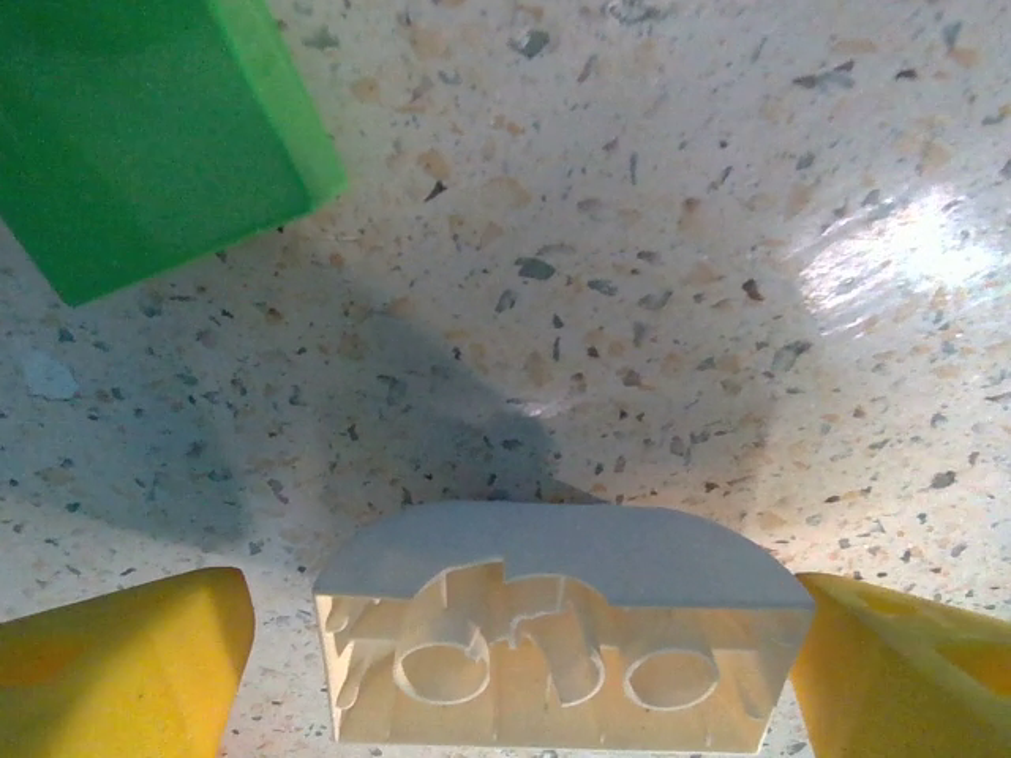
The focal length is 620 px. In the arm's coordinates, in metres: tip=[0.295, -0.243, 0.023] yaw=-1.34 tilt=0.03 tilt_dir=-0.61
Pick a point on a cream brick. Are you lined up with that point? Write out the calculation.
Cream brick: pixel (553, 632)
Spot straight below the gripper: (513, 604)
Gap right in the image ≈ 0.006 m
Gap up in the image ≈ 0.003 m
Image right, in the arm's axes = (cos(yaw), sin(yaw)) = (cos(-1.34), sin(-1.34)) = (0.229, -0.973)
Image up, in the arm's axes = (-sin(yaw), cos(yaw)) = (0.973, 0.229)
Move = gap right * image right + gap up * image up = 0.006 * (0.229, -0.973) + 0.003 * (0.973, 0.229) = (0.004, -0.005) m
Goal = tip + move = (0.295, -0.243) + (0.004, -0.005) = (0.299, -0.248) m
Distance to move = sqrt(0.004^2 + (-0.005)^2) = 0.006 m
Lined up (within 0.02 m)? 0.006 < 0.02, so yes
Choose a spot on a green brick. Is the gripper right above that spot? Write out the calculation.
Green brick: pixel (142, 127)
Spot straight below the gripper: (513, 604)
Gap right in the image ≈ -0.036 m
Gap up in the image ≈ 0.068 m
Image right, in the arm's axes = (cos(yaw), sin(yaw)) = (cos(-1.34), sin(-1.34)) = (0.229, -0.973)
Image up, in the arm's axes = (-sin(yaw), cos(yaw)) = (0.973, 0.229)
Move = gap right * image right + gap up * image up = -0.036 * (0.229, -0.973) + 0.068 * (0.973, 0.229) = (0.058, 0.051) m
Goal = tip + move = (0.295, -0.243) + (0.058, 0.051) = (0.353, -0.192) m
Distance to move = sqrt(0.058^2 + 0.051^2) = 0.077 m
Lined up (within 0.02 m)? 0.077 >= 0.02, so no
